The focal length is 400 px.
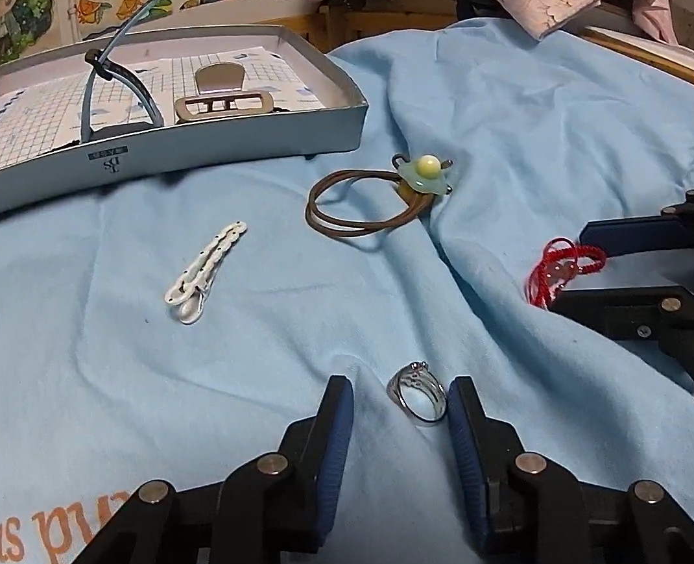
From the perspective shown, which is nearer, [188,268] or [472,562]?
[472,562]

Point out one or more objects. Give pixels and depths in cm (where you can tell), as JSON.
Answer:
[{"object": "grey tray", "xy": [226, 146], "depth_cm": 21.6}, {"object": "blue cloth", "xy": [569, 148], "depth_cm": 18.6}, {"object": "silver ring", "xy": [418, 392]}, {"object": "egg charm", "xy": [427, 169], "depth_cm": 17.4}, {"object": "white hair clip", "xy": [204, 265], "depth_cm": 16.2}, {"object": "blue watch strap", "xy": [112, 70], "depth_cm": 16.6}]

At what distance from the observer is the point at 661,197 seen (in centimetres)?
14.7

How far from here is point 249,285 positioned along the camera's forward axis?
0.489 ft

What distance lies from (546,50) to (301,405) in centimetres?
41.0

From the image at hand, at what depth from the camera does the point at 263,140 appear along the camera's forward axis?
0.223m

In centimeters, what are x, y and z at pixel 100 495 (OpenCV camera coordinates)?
(-7.4, 6.0, 8.8)

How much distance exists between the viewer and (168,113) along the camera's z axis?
25.9 cm

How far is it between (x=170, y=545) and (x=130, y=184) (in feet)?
0.664

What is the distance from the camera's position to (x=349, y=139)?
9.70 inches

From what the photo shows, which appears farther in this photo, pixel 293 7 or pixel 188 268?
pixel 293 7

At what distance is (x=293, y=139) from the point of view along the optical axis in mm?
231

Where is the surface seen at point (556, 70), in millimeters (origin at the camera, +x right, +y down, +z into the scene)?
(184, -195, 289)

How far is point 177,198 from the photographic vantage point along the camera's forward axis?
20.1 cm

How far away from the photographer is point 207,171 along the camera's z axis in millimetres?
219

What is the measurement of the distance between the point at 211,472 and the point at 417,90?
282 mm

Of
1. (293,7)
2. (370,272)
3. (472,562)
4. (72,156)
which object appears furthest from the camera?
(293,7)

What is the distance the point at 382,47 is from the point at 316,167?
0.219m
